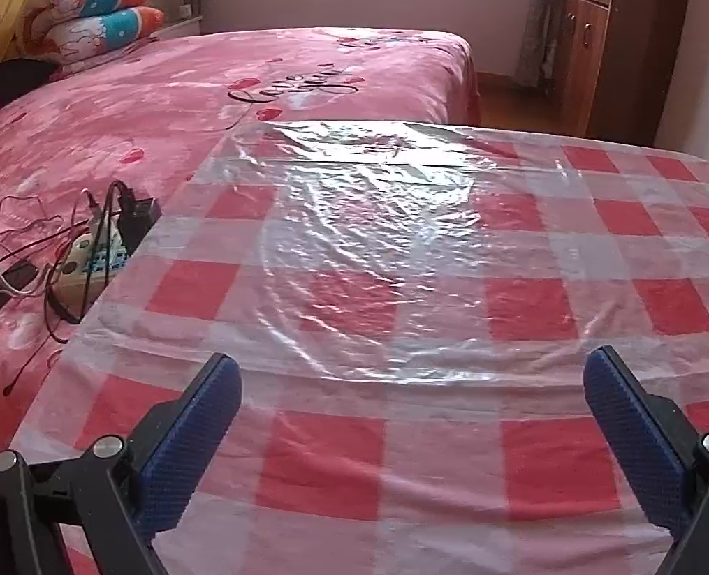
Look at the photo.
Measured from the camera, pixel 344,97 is 0.790 m away.
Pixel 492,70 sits 2.265 m from the camera.
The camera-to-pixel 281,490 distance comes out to 0.183 m.
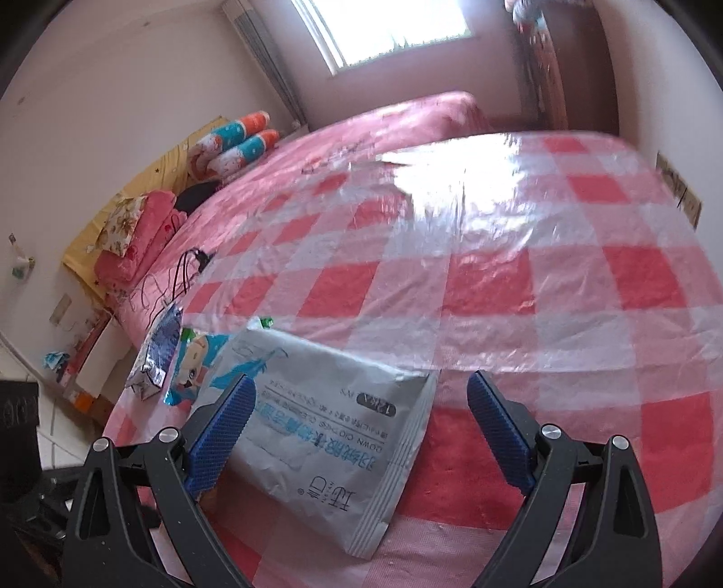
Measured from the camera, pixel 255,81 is 2.160 m away.
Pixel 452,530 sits 0.082 m from the camera.
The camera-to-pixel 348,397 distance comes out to 0.124 m.
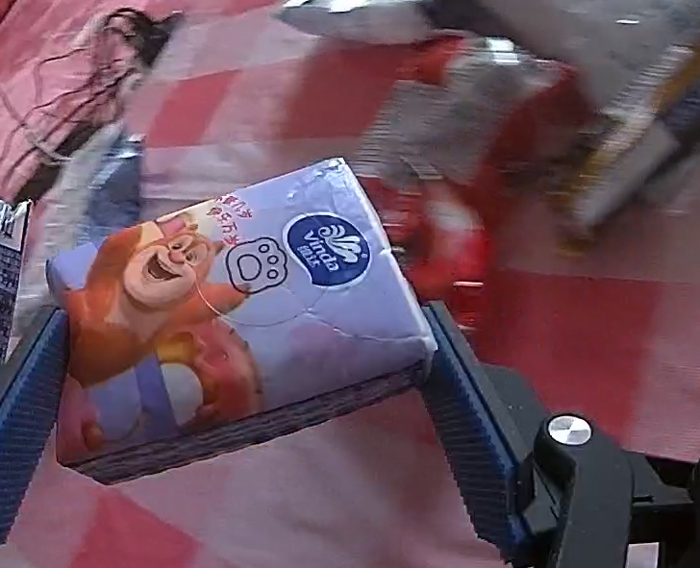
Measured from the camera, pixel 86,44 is 0.820 m away.
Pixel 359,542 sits 0.157 m from the camera.
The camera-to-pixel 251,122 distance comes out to 0.280 m.
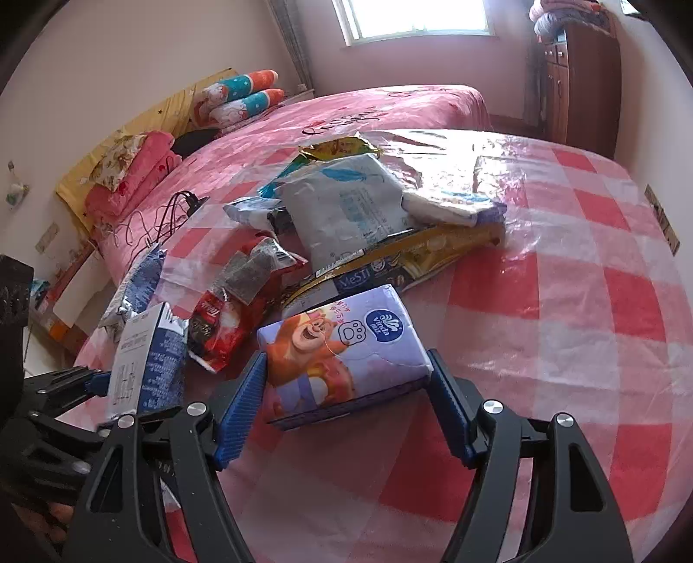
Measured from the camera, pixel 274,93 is 1.698 m away.
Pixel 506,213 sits 0.181 m from the camera.
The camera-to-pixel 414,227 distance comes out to 0.166 m.
